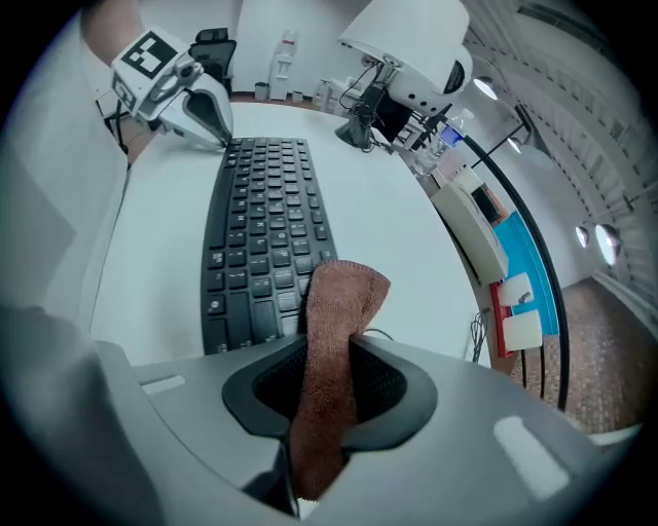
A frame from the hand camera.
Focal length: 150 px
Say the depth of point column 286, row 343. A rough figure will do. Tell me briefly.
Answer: Approximately 9 cm.
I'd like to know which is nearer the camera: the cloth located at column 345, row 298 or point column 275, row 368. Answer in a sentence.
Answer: Point column 275, row 368 is the nearer one.
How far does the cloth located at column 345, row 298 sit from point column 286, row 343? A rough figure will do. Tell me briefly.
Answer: ~5 cm
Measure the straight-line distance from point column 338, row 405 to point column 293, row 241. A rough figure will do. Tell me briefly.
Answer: Best guess: 13 cm.
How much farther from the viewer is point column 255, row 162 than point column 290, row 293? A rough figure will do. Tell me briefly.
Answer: 5 cm, approximately.
